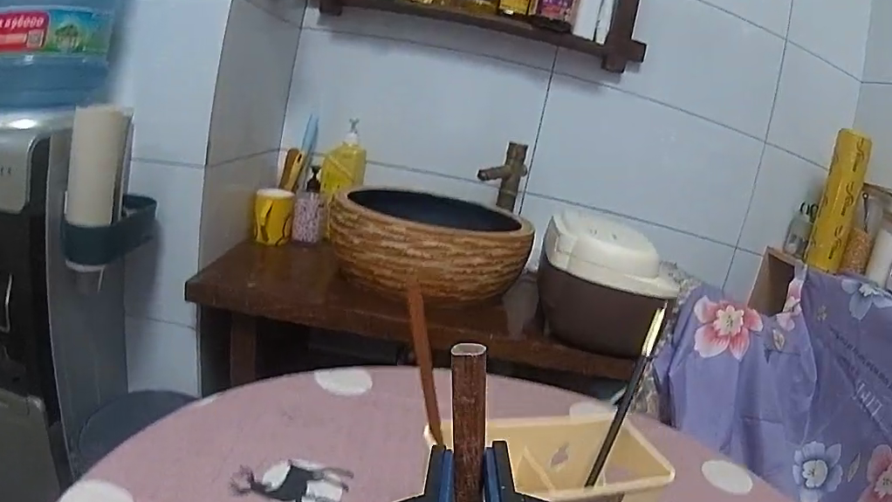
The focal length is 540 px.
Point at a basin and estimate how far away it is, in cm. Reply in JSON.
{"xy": [429, 244], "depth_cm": 83.4}
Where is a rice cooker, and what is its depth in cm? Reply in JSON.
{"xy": [604, 279], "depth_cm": 80.3}
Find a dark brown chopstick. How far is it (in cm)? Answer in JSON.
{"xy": [469, 410], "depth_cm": 11.3}
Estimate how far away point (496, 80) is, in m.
1.139
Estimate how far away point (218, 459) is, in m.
0.444
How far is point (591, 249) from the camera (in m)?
0.804
